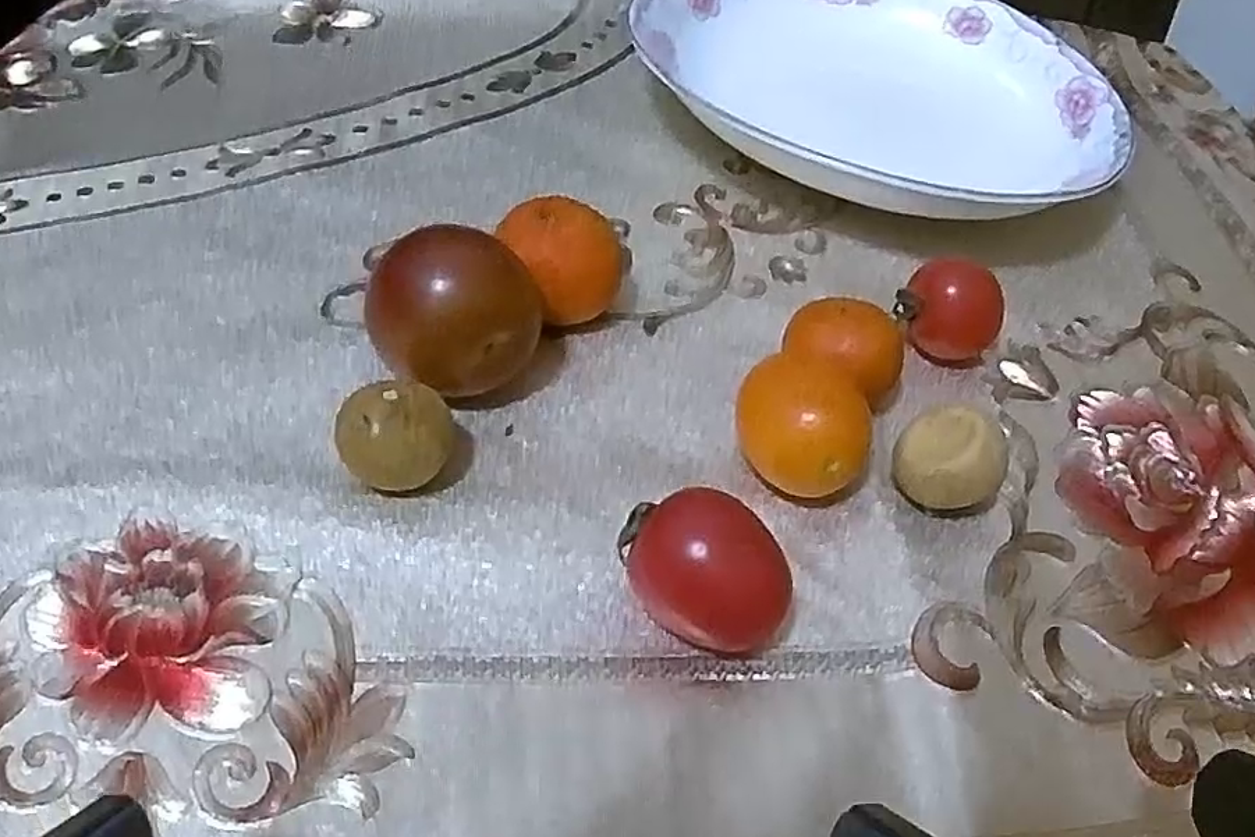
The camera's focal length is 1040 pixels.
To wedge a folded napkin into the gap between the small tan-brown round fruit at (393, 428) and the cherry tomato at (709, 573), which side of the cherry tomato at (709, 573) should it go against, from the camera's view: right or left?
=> Left
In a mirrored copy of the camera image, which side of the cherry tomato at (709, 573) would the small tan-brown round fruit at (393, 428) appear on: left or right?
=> Right
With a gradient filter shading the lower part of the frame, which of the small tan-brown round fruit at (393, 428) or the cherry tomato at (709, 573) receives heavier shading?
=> The cherry tomato
